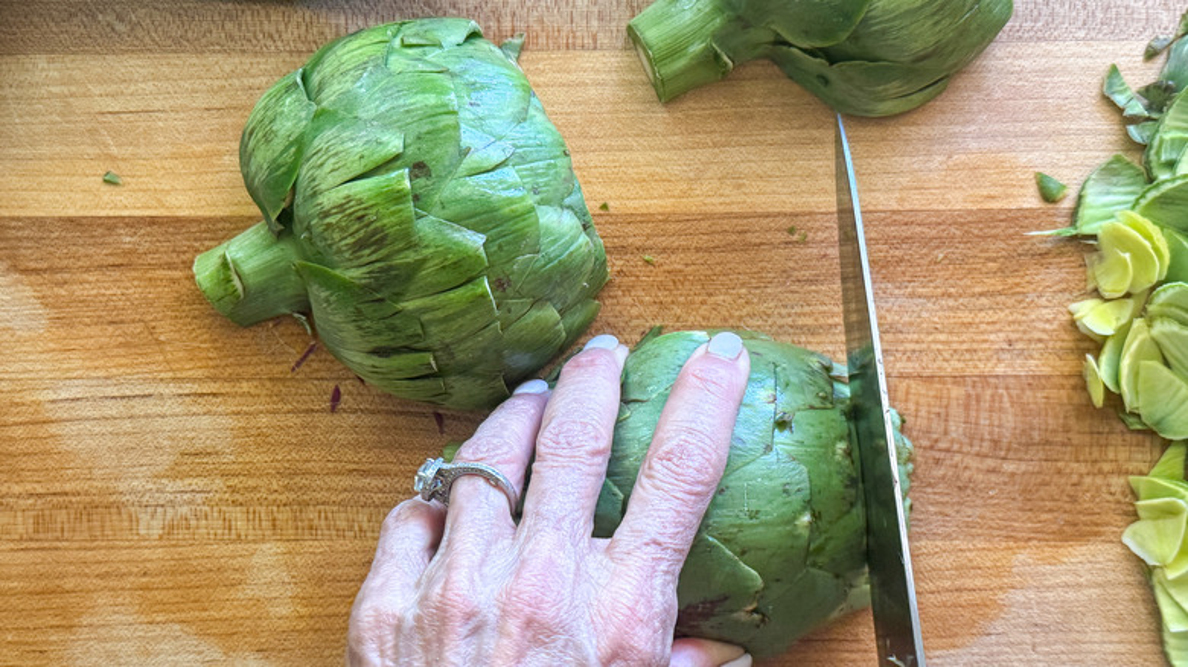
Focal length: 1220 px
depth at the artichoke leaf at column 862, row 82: 34.8 centimeters
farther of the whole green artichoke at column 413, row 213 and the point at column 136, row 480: the point at column 136, row 480
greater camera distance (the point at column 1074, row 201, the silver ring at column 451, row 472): the point at column 1074, row 201
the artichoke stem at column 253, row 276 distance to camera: 32.5 centimeters
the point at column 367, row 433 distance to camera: 35.0 centimeters
